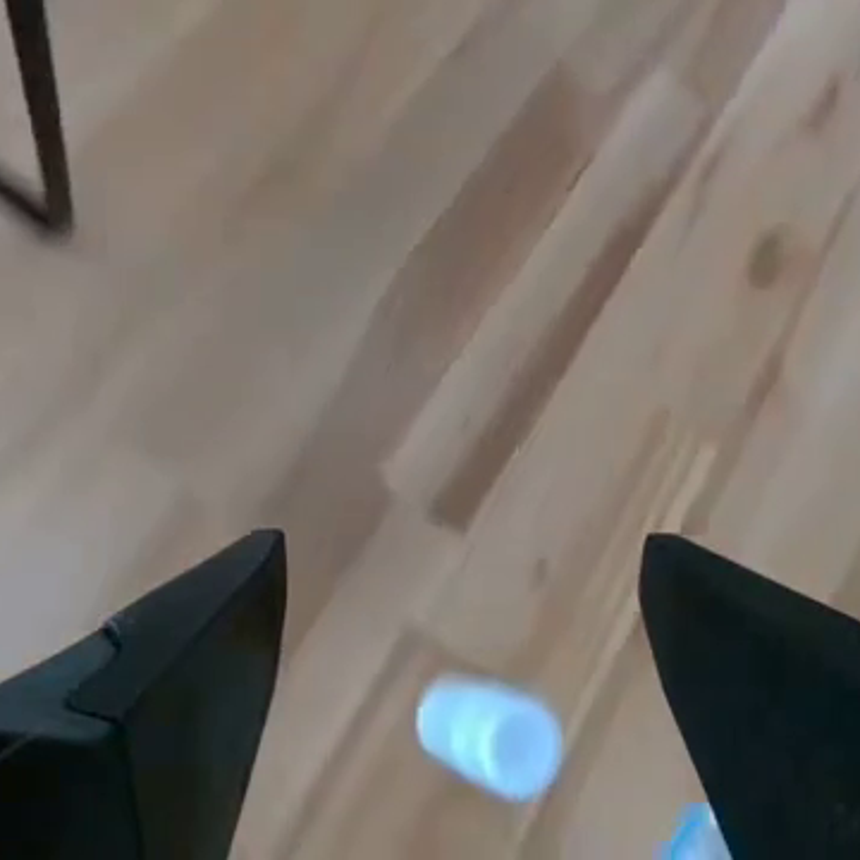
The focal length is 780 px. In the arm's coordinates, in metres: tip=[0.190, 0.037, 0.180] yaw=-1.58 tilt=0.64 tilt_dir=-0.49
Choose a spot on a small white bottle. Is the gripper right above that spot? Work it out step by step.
Small white bottle: at (490, 732)
Where the gripper would land: (266, 592)
Error right in the picture ≈ 0.070 m
Error up in the picture ≈ -0.048 m
Picture right, in the arm's axes = (cos(yaw), sin(yaw)) = (cos(-1.58), sin(-1.58)) = (-0.009, -1.000)
Picture up, in the arm's axes = (-sin(yaw), cos(yaw)) = (1.000, -0.009)
Move = error right · picture right + error up · picture up = 0.070 · (-0.009, -1.000) + (-0.048) · (1.000, -0.009) = (-0.049, -0.070) m
Goal = tip + move = (0.190, 0.037) + (-0.049, -0.070) = (0.141, -0.033) m
Distance to move = √((-0.049)² + (-0.070)²) = 0.085 m
Lined up (within 0.02 m)? 0.085 ≥ 0.02, so no
